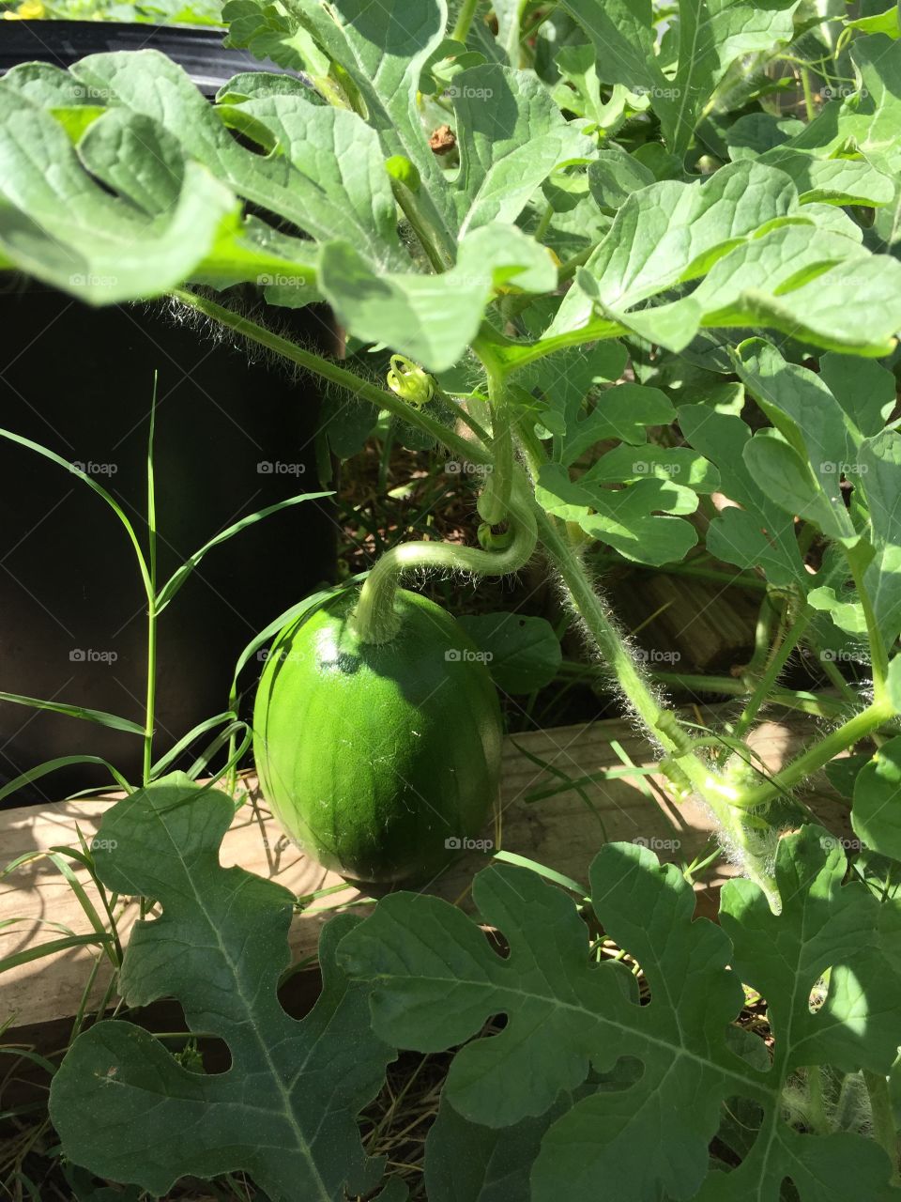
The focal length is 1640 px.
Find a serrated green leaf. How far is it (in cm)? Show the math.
Location: (285, 178)
Edges: (85, 58), (407, 257)
Size in pixels = √((407 - 85)² + (257 - 58)²) = 379 px
Actual size ≈ 10.5 cm
Distance = focal length · actual size / size in pixels = 1640 · 10.5 / 379 = 45.4 cm
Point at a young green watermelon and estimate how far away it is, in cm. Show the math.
Location: (378, 741)
Edges: (355, 592), (400, 880)
Size in pixels = √((400 - 355)² + (880 - 592)²) = 291 px
Actual size ≈ 11.1 cm
Distance = focal length · actual size / size in pixels = 1640 · 11.1 / 291 = 62.6 cm
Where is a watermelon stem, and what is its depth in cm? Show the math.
Location: (441, 557)
Edges: (352, 619), (535, 520)
Size in pixels = √((535 - 352)² + (619 - 520)²) = 208 px
Actual size ≈ 7.2 cm
Distance = focal length · actual size / size in pixels = 1640 · 7.2 / 208 = 56.8 cm
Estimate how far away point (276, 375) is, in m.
0.686
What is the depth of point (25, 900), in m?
0.668
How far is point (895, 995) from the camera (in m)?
0.521
